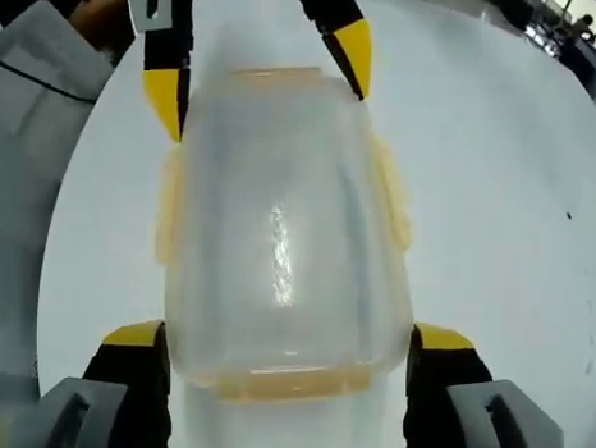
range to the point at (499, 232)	200 mm
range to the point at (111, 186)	198 mm
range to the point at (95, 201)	191 mm
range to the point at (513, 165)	230 mm
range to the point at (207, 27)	291 mm
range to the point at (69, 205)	189 mm
